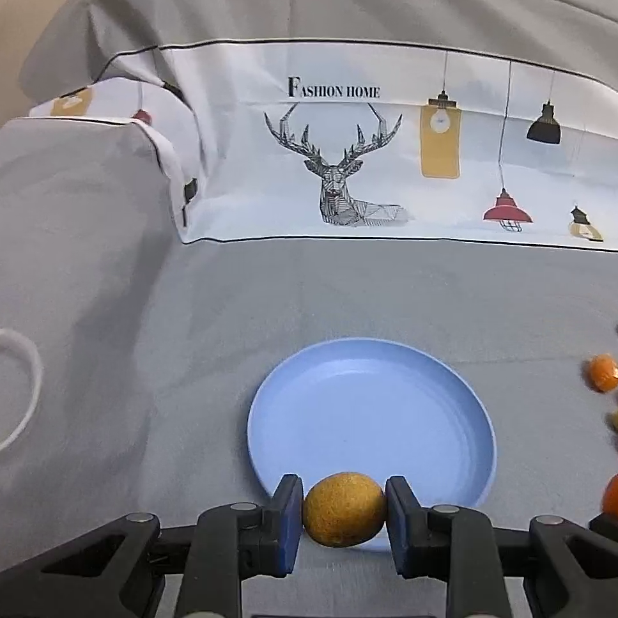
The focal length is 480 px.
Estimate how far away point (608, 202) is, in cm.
68.8
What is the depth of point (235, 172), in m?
0.601
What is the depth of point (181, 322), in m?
0.458
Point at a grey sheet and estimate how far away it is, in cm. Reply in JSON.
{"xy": [117, 354], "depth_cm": 34.5}
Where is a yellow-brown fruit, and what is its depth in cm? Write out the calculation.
Location: (344, 509)
Opposite edges: (344, 472), (344, 547)
Apparent span = 547 - 472 = 75 px
Actual span: about 2.1 cm
Depth = focal length * actual span / apparent span = 480 * 2.1 / 75 = 13.4 cm
